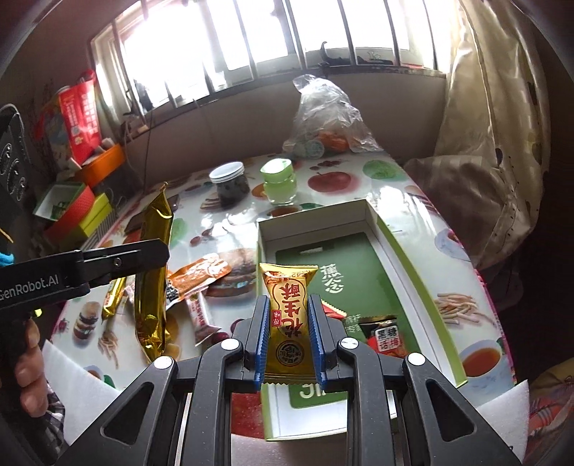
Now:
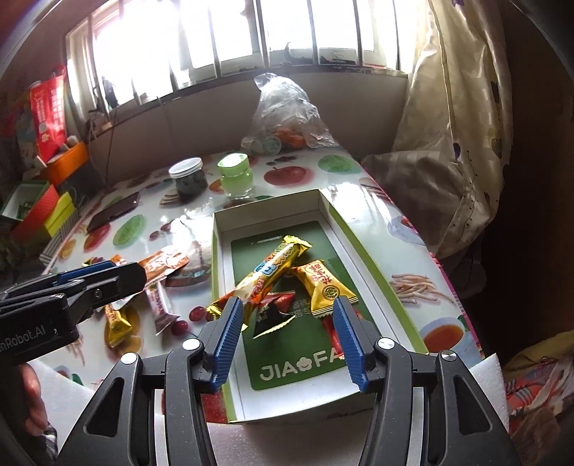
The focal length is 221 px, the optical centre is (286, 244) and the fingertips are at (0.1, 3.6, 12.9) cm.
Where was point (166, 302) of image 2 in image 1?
[207, 313]
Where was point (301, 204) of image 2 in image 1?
[348, 215]
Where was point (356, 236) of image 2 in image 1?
[404, 252]
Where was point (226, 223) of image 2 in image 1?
[271, 233]
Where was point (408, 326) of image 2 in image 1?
[449, 348]
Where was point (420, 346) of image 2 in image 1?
[459, 369]
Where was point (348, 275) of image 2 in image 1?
[395, 293]
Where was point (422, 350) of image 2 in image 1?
[460, 373]
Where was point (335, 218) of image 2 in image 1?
[382, 231]
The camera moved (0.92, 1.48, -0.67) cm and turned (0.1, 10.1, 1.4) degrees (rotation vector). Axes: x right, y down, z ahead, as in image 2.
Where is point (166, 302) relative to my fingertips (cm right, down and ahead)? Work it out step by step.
Same point in image 1: (207, 313)
Lens distortion: too large to triangulate
Estimated depth ≈ 21.2 cm
Right of the camera ≈ -13.1 cm
Down from the camera ≈ 6.4 cm
Offset = (right, down, depth) − fingertips = (-13.1, 6.4, 21.2) − (0.1, 3.6, 12.9) = (-13.2, 2.8, 8.3) cm
Is that point where the fingertips would close? no
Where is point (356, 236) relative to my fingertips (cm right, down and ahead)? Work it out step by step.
Same point in image 1: (404, 252)
Lens distortion: too large to triangulate
Estimated depth ≈ 21.8 cm
Right of the camera ≈ 7.1 cm
Down from the camera ≈ -0.8 cm
Offset = (right, down, depth) − fingertips = (7.1, -0.8, 21.8) − (0.1, 3.6, 12.9) = (7.0, -4.4, 8.9) cm
Is that point where the fingertips would close? no
